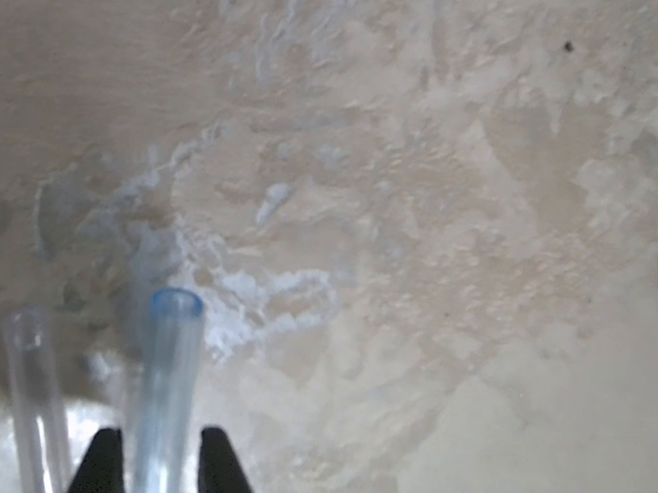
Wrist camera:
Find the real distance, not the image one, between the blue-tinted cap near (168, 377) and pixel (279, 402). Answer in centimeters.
2.6cm
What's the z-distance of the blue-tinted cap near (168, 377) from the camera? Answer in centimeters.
10.6cm
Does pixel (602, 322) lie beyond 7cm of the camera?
yes
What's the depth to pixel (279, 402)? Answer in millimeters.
122mm
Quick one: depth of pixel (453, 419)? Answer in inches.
5.9in
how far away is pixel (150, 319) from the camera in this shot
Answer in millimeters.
100mm
